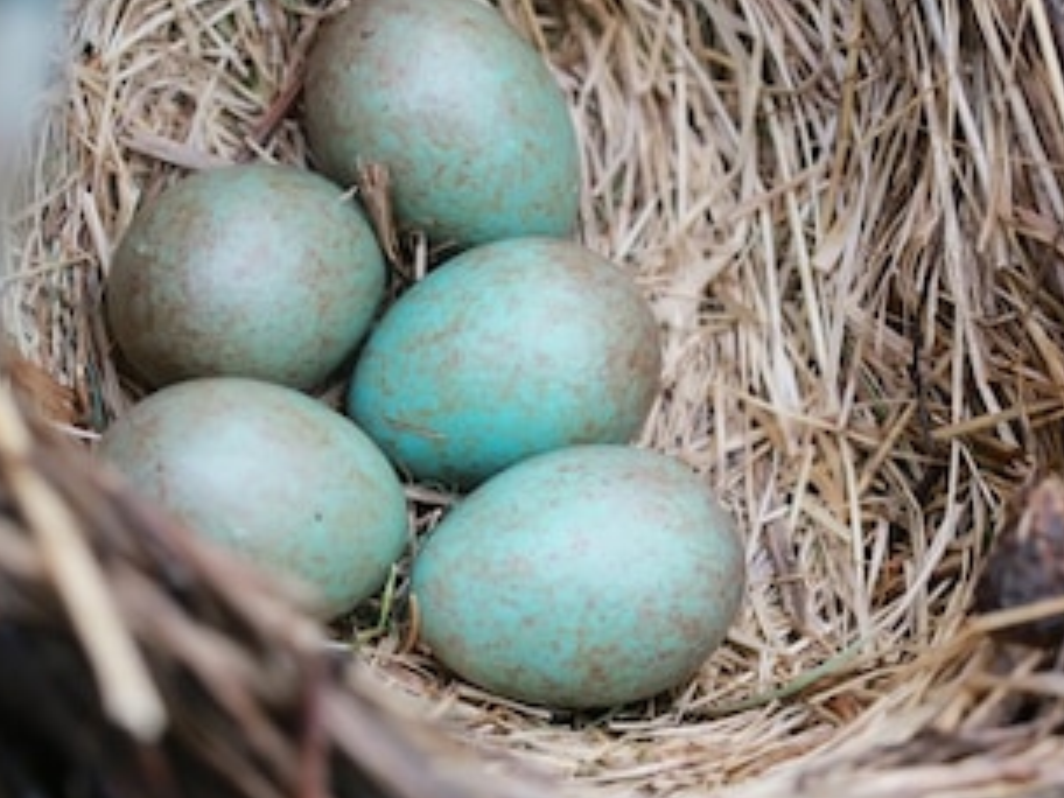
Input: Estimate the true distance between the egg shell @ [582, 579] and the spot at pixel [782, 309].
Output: 4.4 cm.
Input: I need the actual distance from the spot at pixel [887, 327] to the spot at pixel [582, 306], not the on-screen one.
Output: 2.9 cm.
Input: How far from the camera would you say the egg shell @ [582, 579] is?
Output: 29.6 cm.
